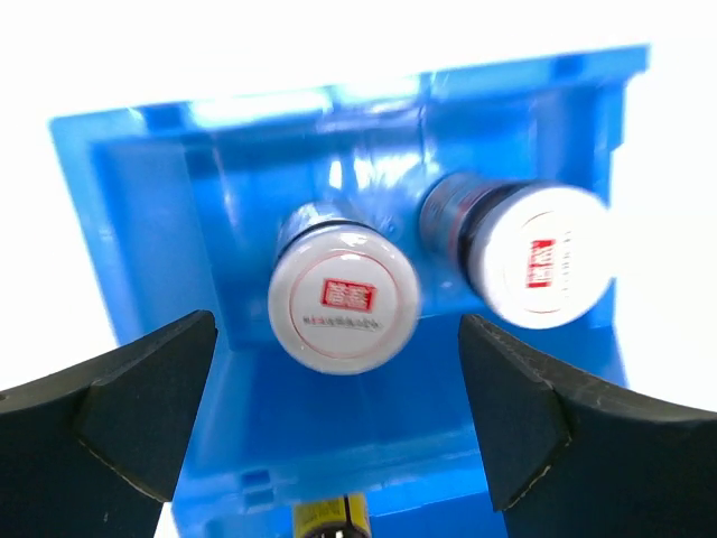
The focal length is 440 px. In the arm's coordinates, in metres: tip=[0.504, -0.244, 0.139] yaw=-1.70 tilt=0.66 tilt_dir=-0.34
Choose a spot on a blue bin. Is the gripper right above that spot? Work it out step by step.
Blue bin: pixel (134, 225)
Where the gripper would land: (327, 302)
Offset right in the image ≈ -0.071 m
Offset up in the image ≈ 0.030 m
Image right, in the arm's axes = (cos(yaw), sin(yaw)) = (cos(-1.70), sin(-1.70)) = (-0.129, -0.992)
Image up, in the arm's axes = (-sin(yaw), cos(yaw)) = (0.992, -0.129)
Move = offset right × image right + offset up × image up = -0.071 × (-0.129, -0.992) + 0.030 × (0.992, -0.129) = (0.039, 0.067) m
Goal = tip + move = (0.504, -0.244) + (0.039, 0.067) = (0.543, -0.177) m
Distance to move = √(0.039² + 0.067²) = 0.078 m
Lined up (within 0.02 m)? 0.078 ≥ 0.02, so no
